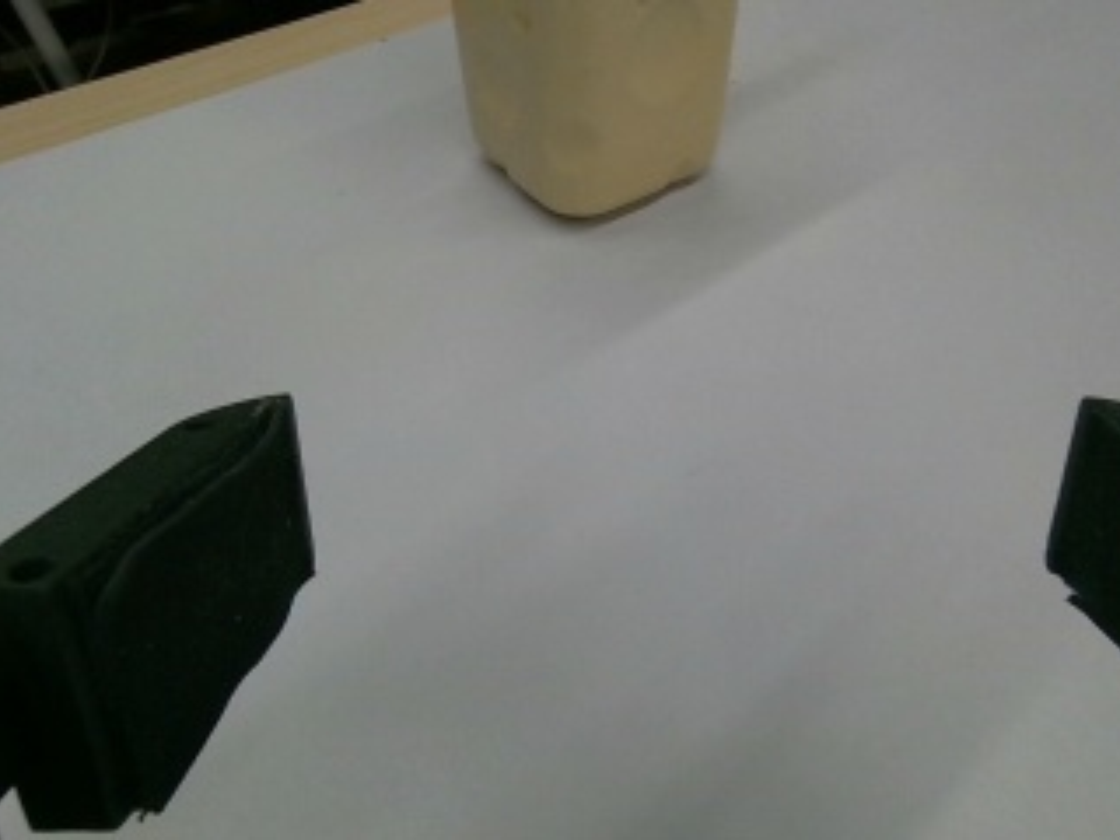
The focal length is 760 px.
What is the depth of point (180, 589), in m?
0.069
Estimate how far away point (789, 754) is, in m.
0.170
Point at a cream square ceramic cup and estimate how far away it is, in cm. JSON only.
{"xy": [596, 75], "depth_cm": 23.9}
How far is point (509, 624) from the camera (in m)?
0.188
